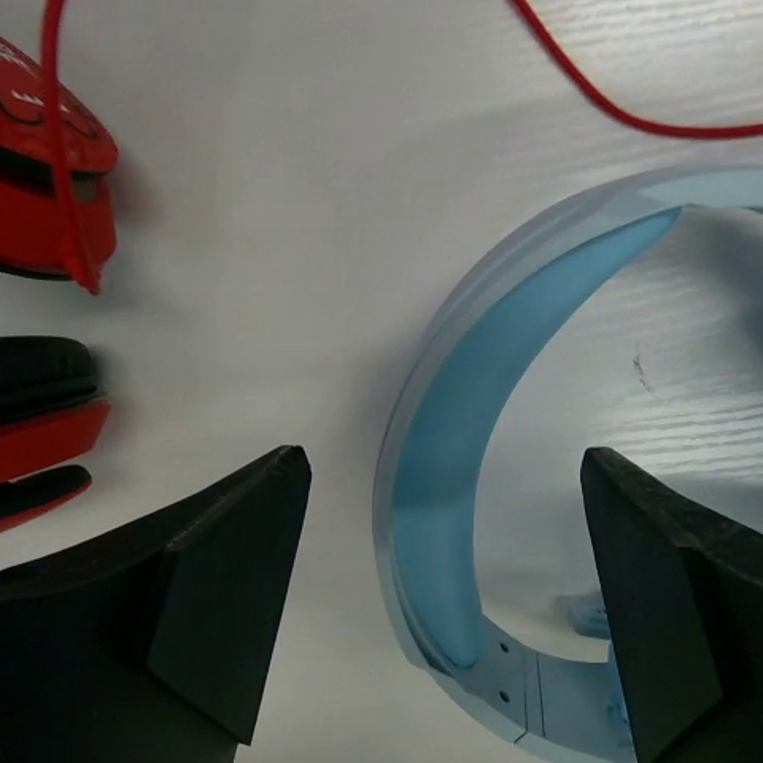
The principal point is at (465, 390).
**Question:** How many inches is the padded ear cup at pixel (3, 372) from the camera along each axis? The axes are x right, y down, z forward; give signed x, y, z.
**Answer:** [-5.0, -0.2, 6.7]

